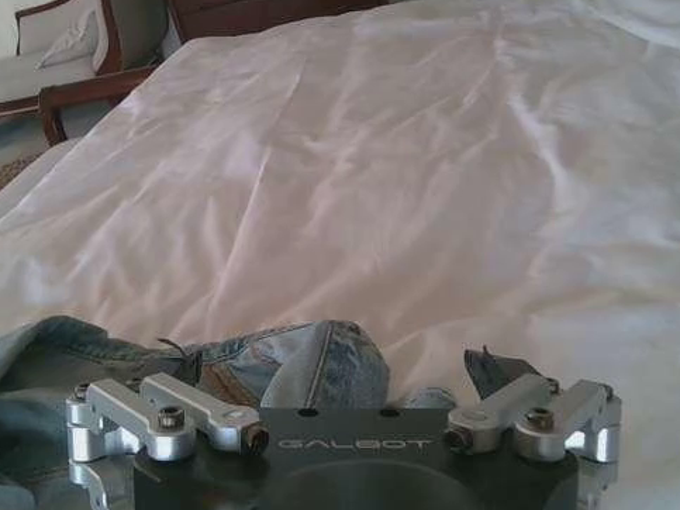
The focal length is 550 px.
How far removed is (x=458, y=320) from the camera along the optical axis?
1.608 ft

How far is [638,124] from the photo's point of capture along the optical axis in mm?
674

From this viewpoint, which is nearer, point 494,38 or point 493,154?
point 493,154

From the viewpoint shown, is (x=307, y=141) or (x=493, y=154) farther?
(x=307, y=141)

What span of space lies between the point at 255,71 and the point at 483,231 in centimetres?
78.6

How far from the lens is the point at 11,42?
11.386 feet

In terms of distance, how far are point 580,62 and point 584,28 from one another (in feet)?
0.655

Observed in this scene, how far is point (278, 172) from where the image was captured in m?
0.759

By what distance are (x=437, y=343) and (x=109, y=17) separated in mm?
2808

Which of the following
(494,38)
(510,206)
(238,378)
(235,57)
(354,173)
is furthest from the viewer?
(235,57)

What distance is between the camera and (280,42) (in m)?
1.303

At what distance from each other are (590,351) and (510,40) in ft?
2.639

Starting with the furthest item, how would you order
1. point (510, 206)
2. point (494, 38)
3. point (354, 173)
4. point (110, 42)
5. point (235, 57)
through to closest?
point (110, 42) > point (235, 57) > point (494, 38) > point (354, 173) > point (510, 206)

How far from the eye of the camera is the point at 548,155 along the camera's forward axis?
2.194 ft

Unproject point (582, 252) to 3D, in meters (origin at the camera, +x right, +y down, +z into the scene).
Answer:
(0.227, -0.003, 0.528)

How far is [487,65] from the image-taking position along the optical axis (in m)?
0.974

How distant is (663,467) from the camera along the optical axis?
0.353 metres

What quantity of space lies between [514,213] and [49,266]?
0.562 m

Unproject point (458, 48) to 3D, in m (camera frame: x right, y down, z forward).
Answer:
(0.231, -0.405, 1.074)

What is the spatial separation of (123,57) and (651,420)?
9.849 feet

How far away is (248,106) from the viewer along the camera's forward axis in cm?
99.2

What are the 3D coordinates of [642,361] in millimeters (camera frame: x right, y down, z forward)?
(221, 78, 416)

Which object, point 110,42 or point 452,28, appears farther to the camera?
point 110,42
